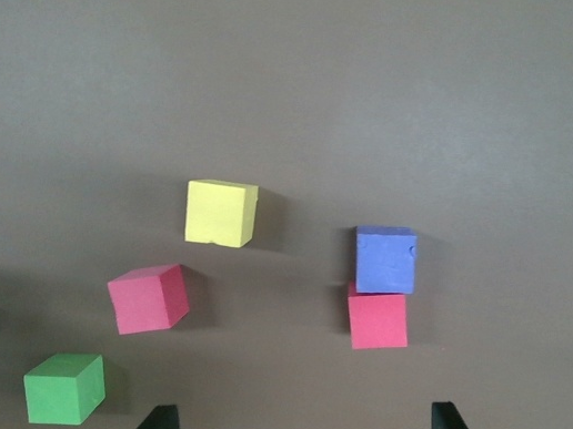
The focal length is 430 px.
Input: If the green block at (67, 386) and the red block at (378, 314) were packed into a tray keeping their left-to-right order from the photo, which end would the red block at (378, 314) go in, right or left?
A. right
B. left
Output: A.
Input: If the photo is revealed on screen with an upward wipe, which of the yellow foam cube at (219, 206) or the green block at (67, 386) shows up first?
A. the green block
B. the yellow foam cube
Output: A.
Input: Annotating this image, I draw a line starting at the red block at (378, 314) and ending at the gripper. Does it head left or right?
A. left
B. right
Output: A.
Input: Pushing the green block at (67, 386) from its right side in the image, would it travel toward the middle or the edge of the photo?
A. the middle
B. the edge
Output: B.
